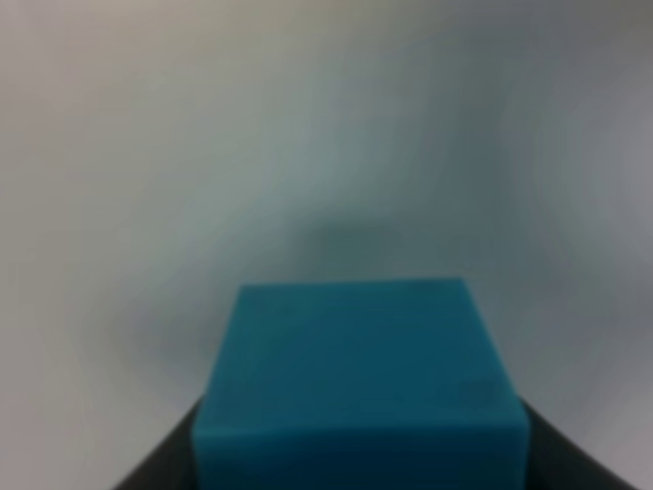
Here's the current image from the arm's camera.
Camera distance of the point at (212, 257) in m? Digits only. 0.169
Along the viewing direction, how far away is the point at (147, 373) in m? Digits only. 0.183
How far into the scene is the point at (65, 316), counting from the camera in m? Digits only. 0.174
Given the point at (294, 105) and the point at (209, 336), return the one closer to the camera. point at (294, 105)
